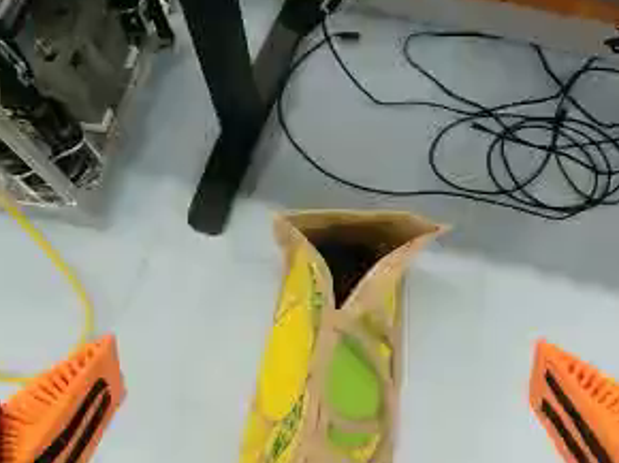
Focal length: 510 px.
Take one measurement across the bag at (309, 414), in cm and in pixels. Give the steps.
Actual size ≈ 21.0 cm
Edges: (253, 404), (395, 431)
Size in the image = √((395 − 253)² + (431 − 404)²) = 145 px
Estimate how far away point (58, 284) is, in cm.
89.1
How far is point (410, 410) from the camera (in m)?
0.811
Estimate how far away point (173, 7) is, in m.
1.103
